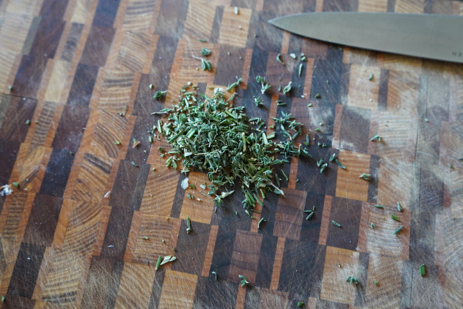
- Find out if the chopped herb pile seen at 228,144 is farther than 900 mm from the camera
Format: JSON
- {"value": false}
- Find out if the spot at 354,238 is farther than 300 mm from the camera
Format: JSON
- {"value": true}
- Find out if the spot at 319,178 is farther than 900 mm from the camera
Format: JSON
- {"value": false}
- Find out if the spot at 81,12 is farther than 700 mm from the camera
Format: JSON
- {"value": false}
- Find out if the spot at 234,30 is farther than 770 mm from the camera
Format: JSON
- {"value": false}
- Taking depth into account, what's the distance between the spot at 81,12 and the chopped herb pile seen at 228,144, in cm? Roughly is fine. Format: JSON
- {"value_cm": 16}
